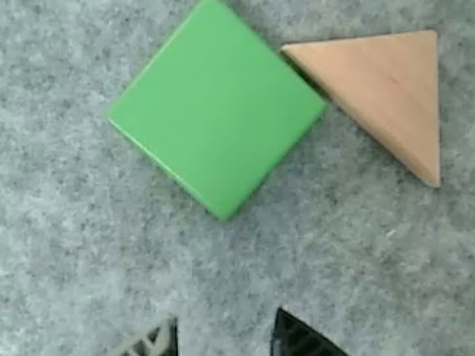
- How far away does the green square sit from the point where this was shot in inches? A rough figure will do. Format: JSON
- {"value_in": 5}
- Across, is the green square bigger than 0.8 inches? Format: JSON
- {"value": true}
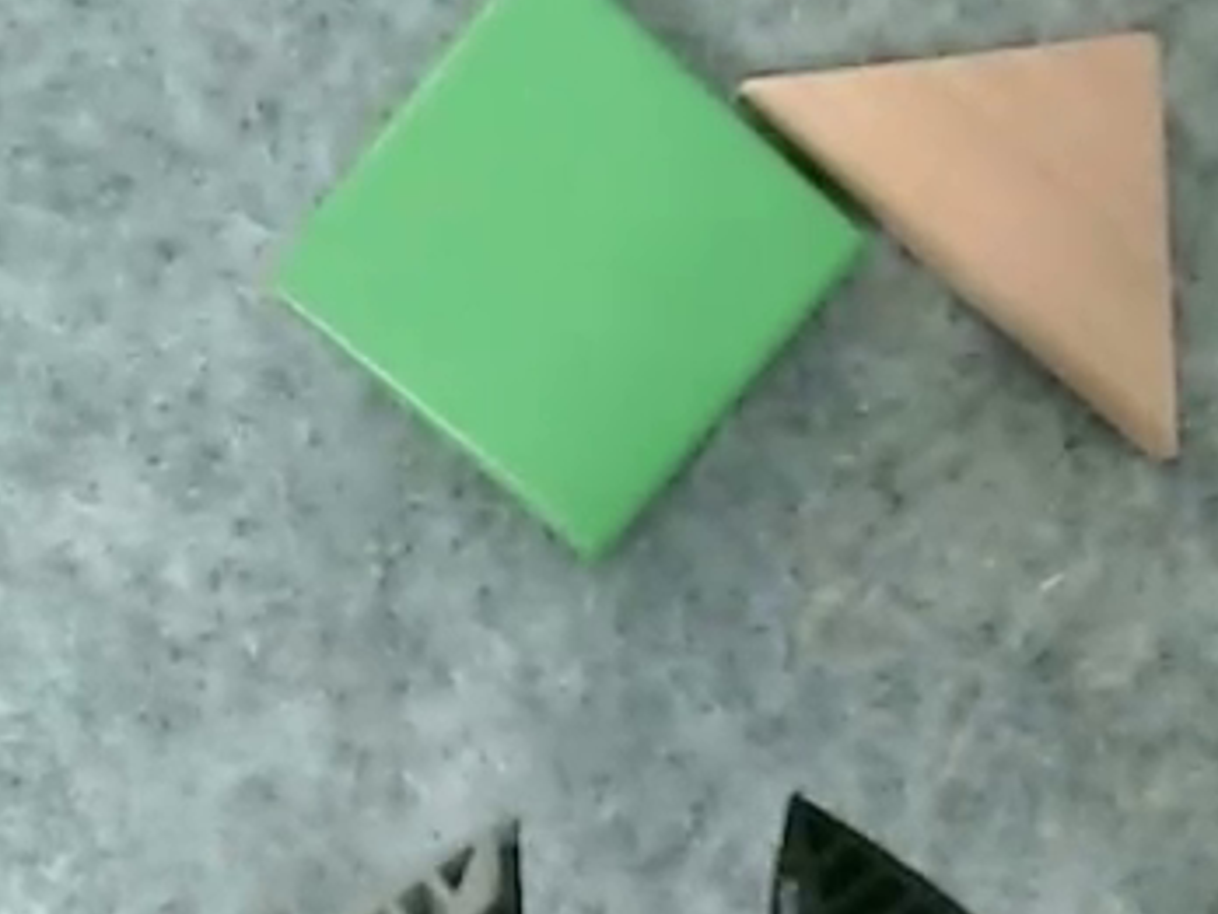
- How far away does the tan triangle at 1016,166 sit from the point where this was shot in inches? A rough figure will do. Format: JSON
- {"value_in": 5}
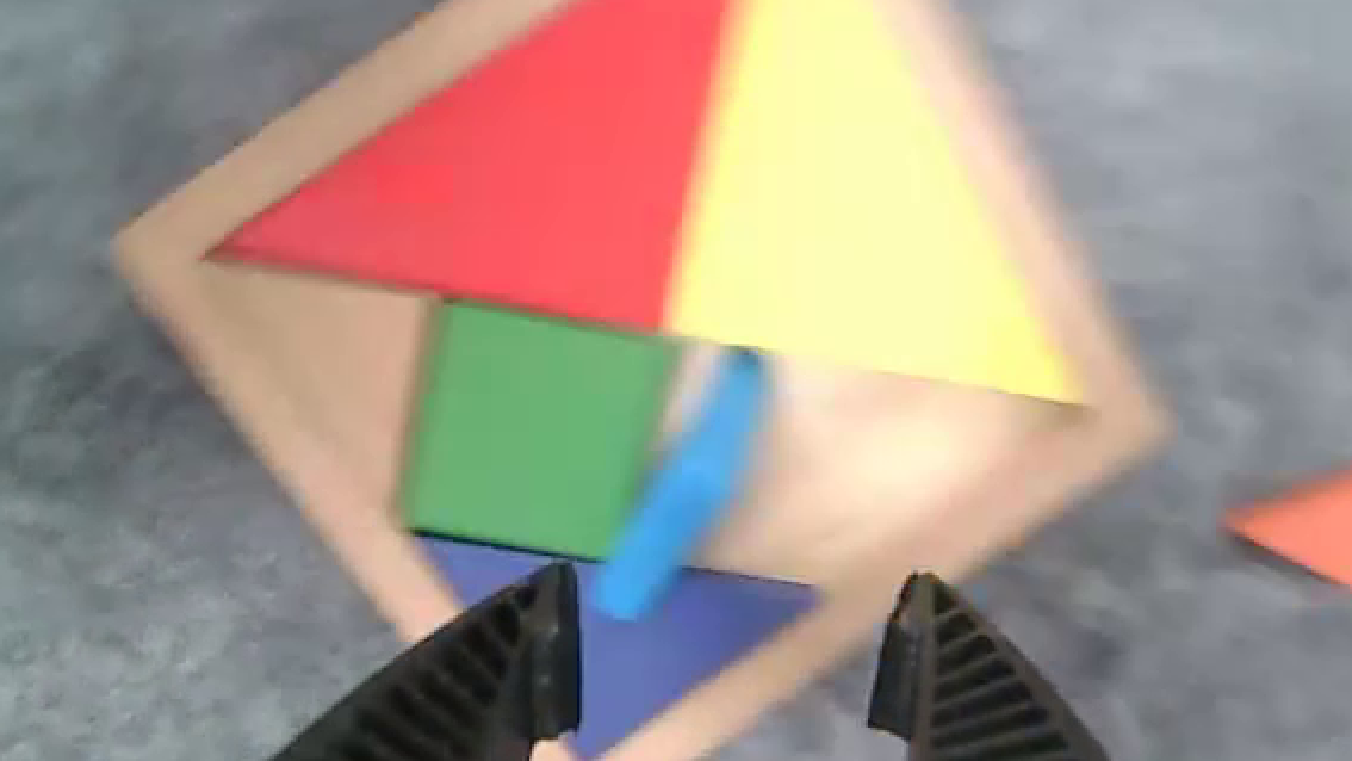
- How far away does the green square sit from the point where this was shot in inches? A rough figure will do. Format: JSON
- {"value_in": 7}
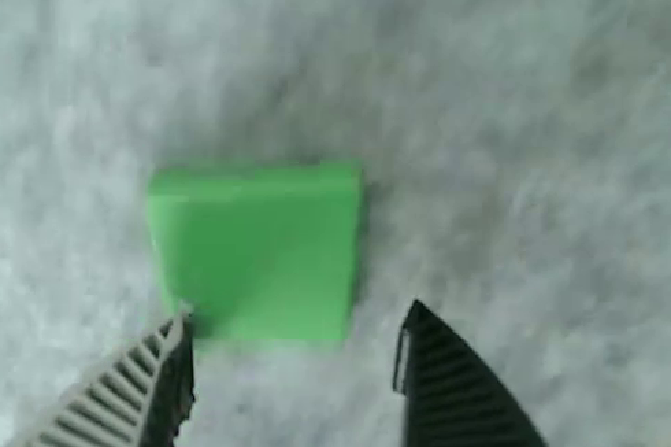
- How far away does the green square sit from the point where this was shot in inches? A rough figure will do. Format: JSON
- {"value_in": 4}
